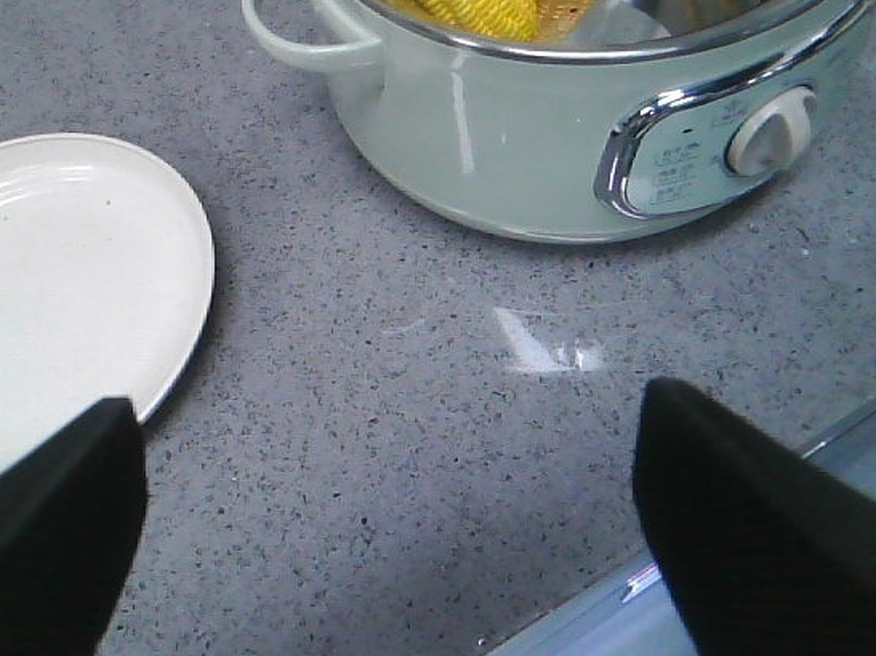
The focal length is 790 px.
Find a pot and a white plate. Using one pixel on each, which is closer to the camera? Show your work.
Pot: at (692, 84), depth ≈ 27.5 cm
White plate: at (56, 252), depth ≈ 40.5 cm
Comparison: 27.5 < 40.5
Answer: pot
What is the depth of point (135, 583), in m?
0.32
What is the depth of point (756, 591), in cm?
8.8
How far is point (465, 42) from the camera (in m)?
0.28
